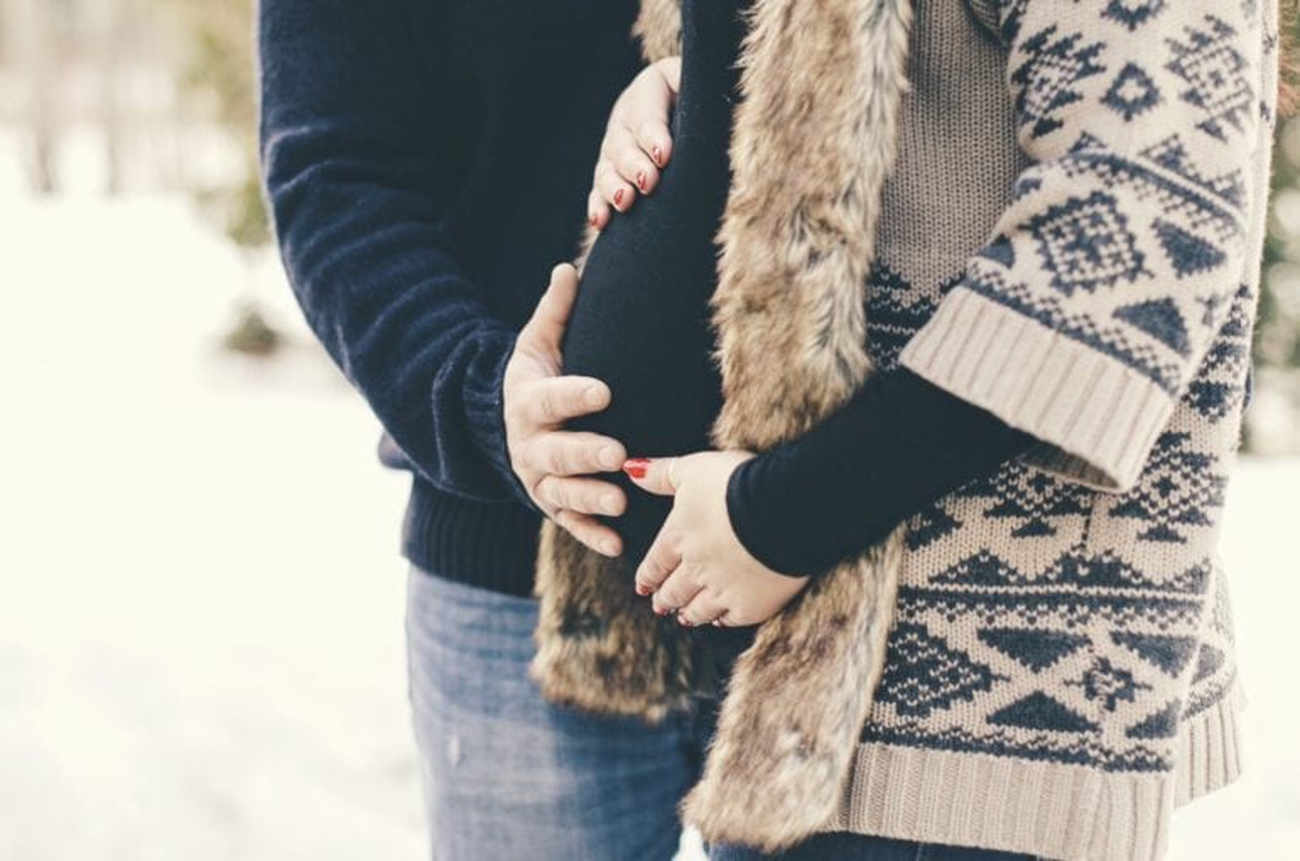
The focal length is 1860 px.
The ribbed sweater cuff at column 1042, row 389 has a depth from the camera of 116.3 cm.
